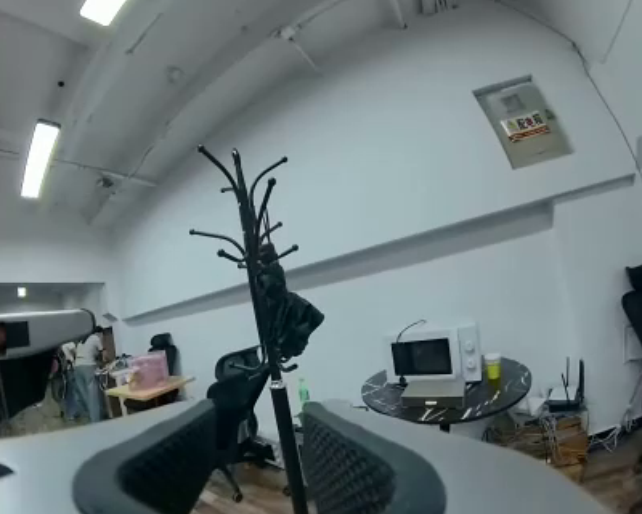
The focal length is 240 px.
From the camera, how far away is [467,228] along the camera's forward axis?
1.421 meters

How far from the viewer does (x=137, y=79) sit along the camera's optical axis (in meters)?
1.484

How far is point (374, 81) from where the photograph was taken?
1578mm

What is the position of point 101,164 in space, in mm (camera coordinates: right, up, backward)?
(-2537, 1227, -2123)

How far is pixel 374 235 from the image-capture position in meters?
1.517

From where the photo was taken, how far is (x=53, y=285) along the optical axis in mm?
2182

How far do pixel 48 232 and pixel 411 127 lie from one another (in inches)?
174.25

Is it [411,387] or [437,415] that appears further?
[411,387]

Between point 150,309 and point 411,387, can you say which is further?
point 150,309

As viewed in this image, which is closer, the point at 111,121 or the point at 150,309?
the point at 111,121

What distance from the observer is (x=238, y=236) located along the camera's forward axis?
194.1 centimetres

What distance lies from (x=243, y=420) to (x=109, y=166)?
3.170 m

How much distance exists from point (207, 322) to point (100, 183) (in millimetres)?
1924

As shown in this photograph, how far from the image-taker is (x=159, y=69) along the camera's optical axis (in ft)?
4.959

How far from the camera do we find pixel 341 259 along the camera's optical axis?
1.695m

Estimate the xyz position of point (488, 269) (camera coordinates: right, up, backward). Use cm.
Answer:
(98.7, -4.8, -135.4)

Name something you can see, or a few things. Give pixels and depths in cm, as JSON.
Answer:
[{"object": "stand pole", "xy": [281, 412], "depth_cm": 61.2}]

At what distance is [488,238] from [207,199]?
2.228 meters
